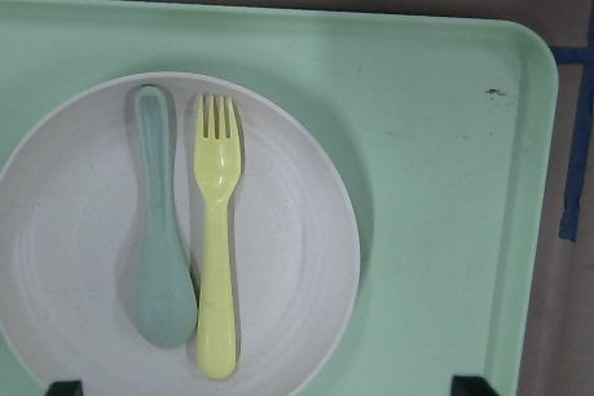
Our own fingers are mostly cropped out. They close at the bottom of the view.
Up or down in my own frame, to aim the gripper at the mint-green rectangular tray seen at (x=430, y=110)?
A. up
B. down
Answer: A.
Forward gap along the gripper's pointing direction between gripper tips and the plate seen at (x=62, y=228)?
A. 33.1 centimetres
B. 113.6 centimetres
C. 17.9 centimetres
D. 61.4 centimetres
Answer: C.
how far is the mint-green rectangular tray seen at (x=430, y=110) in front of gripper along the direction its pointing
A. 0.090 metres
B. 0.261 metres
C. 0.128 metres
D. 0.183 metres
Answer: D.
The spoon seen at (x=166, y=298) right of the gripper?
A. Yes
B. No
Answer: B.
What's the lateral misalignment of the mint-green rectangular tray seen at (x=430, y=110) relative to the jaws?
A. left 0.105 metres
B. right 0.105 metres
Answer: B.
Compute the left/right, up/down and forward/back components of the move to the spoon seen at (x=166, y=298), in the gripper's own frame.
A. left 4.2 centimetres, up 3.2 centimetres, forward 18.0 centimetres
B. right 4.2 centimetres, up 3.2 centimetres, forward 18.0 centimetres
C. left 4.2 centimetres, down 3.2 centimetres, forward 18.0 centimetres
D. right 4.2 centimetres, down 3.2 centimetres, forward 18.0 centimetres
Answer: C.
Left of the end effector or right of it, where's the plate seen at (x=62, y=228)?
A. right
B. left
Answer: B.
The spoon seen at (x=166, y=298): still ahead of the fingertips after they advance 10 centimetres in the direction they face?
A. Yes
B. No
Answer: A.
